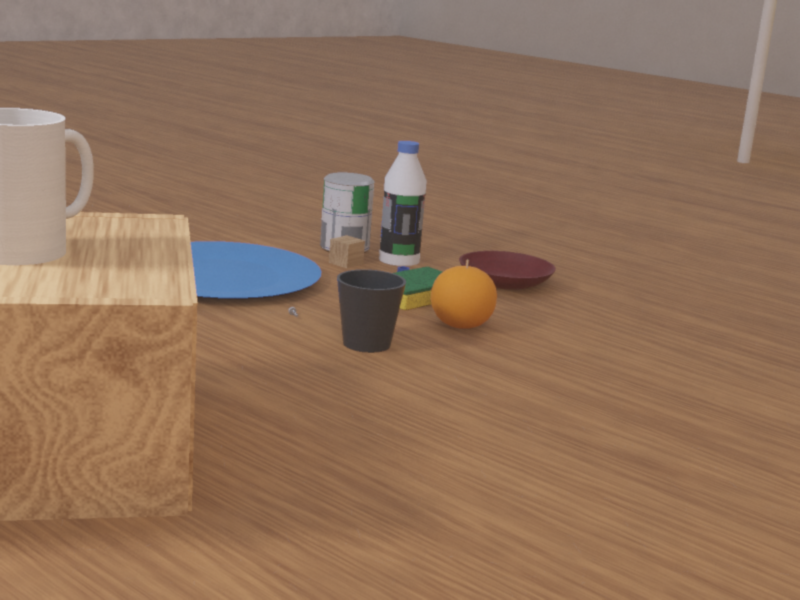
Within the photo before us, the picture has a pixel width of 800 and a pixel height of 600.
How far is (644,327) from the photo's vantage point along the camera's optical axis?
148.0cm

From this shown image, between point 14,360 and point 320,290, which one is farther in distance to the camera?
point 320,290

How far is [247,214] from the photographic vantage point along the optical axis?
1.886 meters

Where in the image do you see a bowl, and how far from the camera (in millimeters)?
(510,268), 1664 millimeters

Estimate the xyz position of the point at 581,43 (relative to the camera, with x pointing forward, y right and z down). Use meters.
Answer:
(4.822, 0.760, -1.074)

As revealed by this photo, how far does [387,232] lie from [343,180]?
0.327 feet

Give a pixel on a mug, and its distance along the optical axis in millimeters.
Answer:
(37, 185), 921 millimeters

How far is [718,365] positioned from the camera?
4.472ft

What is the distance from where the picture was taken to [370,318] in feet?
4.237

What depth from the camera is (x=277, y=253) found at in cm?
163.1

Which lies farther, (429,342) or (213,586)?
(429,342)

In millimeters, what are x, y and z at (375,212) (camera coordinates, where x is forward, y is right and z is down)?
(1971, -42, -150)

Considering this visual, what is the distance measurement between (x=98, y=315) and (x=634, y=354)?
2.386 feet

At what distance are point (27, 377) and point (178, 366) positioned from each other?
0.364 feet

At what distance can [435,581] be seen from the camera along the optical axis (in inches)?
33.72

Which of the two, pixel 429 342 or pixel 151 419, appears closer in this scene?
pixel 151 419

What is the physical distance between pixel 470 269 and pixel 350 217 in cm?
32.7

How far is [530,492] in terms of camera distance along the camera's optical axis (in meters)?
1.008

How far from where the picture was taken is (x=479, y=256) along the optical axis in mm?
1663
